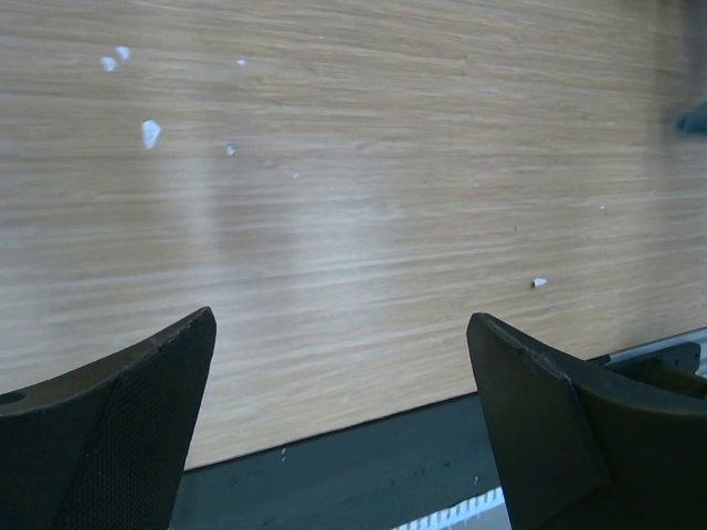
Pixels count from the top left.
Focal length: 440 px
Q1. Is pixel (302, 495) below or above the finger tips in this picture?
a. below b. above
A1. a

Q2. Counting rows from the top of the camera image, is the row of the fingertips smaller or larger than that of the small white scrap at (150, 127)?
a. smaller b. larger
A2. b

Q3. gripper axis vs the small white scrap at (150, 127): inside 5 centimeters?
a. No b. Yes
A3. a

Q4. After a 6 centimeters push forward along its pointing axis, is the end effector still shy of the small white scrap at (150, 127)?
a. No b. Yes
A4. b

